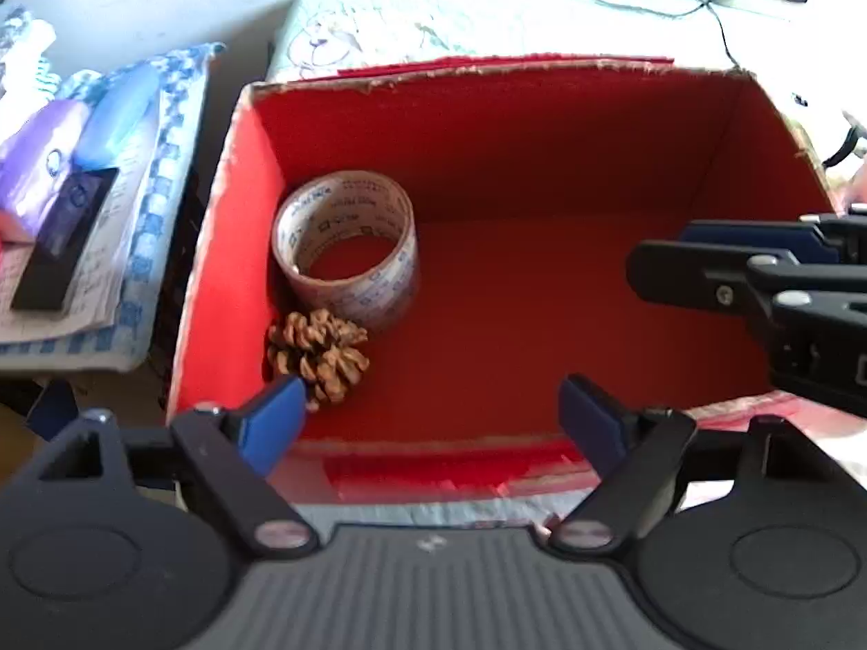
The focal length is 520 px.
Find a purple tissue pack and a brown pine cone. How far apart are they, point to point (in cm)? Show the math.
Purple tissue pack: pixel (30, 174), depth: about 39.5 cm
Brown pine cone: pixel (314, 346), depth: about 28.5 cm
Offset across the image: about 36.7 cm
Depth offset = 39.5 - 28.5 = 11.0 cm
Total distance = sqrt(offset across the image^2 + depth offset^2) = sqrt(36.7^2 + 11.0^2) = 38.3 cm
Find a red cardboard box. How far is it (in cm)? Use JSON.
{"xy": [533, 168], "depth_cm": 34.3}
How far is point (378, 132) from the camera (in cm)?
31.3
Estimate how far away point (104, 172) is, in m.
0.46
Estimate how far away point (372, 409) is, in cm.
30.4
